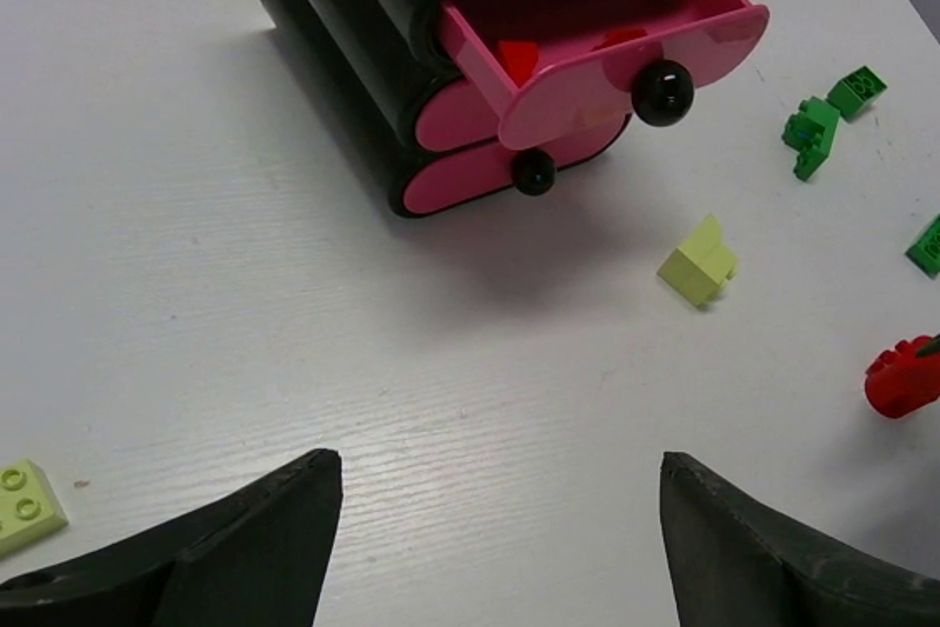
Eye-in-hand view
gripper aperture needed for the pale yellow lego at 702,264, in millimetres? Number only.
45

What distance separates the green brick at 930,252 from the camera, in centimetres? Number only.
55.0

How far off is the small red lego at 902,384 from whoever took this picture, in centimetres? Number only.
45.6

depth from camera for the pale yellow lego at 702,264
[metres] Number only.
0.448

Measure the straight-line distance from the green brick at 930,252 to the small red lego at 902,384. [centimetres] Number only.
16.8

